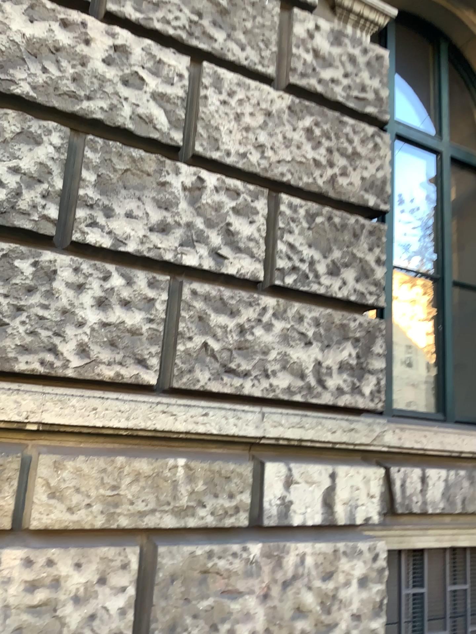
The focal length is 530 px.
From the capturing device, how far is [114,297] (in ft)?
6.57

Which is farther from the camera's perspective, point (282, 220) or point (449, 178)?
point (449, 178)

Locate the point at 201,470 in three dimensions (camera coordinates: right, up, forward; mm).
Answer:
(-141, -625, 2049)

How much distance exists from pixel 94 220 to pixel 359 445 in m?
1.54

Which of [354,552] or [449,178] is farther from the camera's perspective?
[449,178]

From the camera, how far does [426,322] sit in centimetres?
367

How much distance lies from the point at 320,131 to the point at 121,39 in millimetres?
1015

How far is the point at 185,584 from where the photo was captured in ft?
6.36

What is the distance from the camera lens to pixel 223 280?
2.26 m

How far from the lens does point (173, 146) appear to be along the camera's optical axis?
2.24m

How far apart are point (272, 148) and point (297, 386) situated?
1114mm

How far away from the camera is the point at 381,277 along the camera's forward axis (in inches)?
106

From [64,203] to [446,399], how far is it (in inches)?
109

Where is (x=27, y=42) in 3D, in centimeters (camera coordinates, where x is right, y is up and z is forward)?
(-80, 102, 200)

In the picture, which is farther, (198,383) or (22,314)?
(198,383)

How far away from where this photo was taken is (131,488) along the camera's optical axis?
1.90 meters

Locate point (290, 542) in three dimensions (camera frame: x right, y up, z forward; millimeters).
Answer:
(219, -959, 2172)

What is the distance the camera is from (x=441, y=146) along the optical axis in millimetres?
3953

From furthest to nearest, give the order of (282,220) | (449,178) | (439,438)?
1. (449,178)
2. (439,438)
3. (282,220)

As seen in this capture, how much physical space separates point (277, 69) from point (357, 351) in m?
1.44

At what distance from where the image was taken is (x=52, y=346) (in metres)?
1.86

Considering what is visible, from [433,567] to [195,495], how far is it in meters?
1.93

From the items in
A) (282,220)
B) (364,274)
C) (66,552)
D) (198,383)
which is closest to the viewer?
(66,552)
